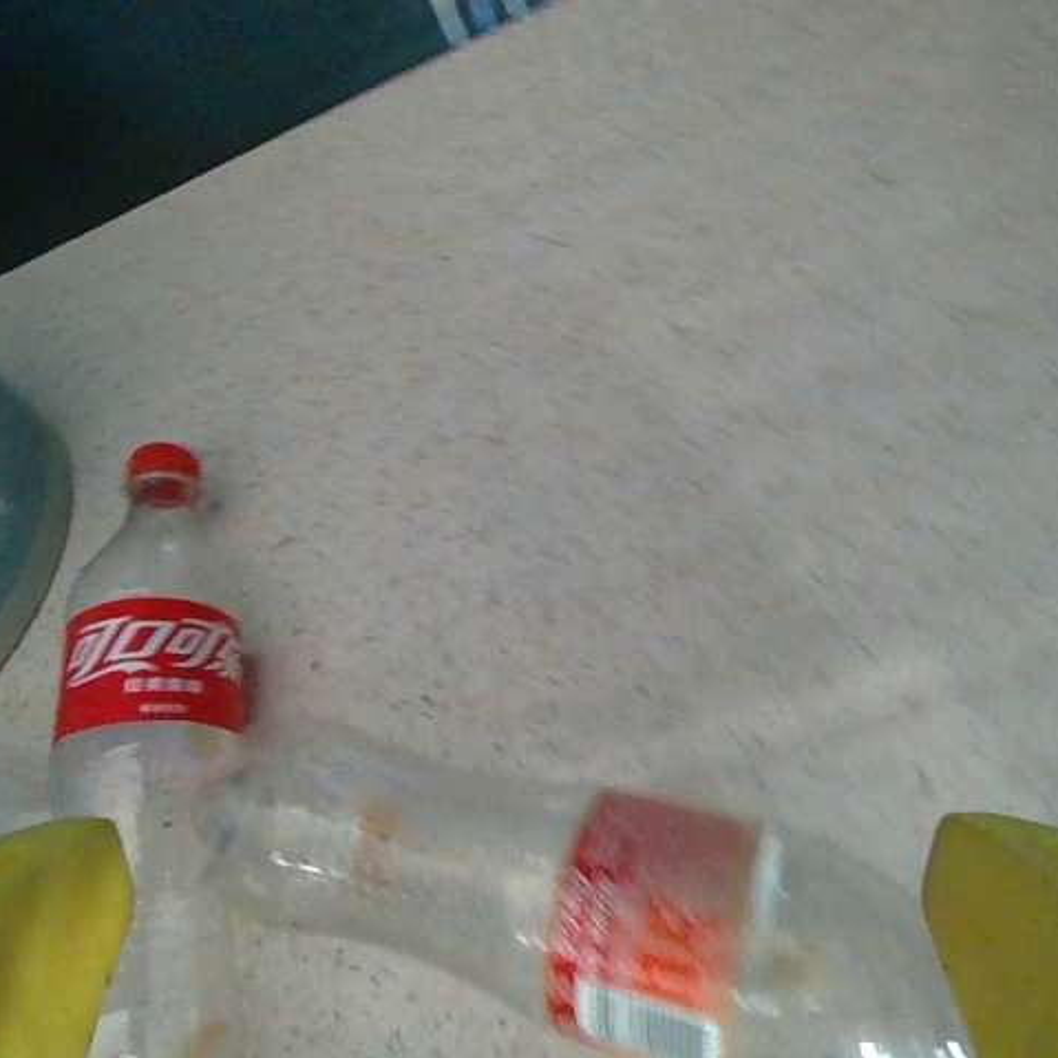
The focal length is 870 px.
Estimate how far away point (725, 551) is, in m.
0.299
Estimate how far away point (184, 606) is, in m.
0.303
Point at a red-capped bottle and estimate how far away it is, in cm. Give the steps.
Pixel: (151, 705)
Opposite edges: (54, 750), (233, 750)
Size in the image = 233 - 54 = 179 px
True size ≈ 5.6 cm
Depth = focal length · true size / size in the image = 870 · 5.6 / 179 = 27.2 cm
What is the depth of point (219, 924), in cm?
28.4
